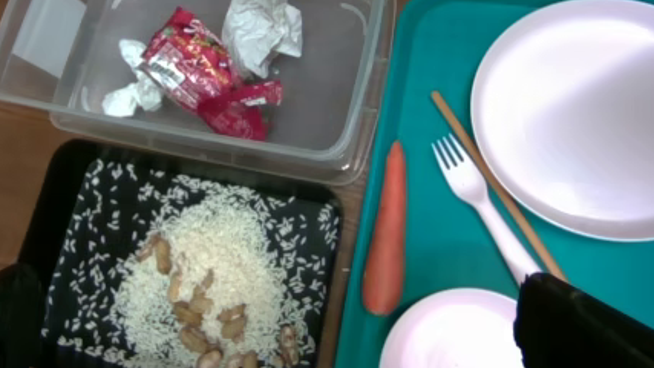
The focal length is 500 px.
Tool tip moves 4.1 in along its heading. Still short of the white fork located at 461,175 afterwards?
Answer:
yep
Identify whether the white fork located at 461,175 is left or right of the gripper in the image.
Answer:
right
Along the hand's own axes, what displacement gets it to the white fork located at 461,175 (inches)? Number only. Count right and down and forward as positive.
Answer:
(5.5, 5.4, 10.0)
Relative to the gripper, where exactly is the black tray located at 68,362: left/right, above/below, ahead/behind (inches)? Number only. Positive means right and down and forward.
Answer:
(-7.2, 11.9, 8.5)
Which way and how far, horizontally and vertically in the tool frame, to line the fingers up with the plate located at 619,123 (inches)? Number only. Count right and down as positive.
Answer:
(10.0, 3.8)
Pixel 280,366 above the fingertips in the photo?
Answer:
nope
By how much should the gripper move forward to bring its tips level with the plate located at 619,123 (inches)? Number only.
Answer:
10.3
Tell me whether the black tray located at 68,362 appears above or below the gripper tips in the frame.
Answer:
below
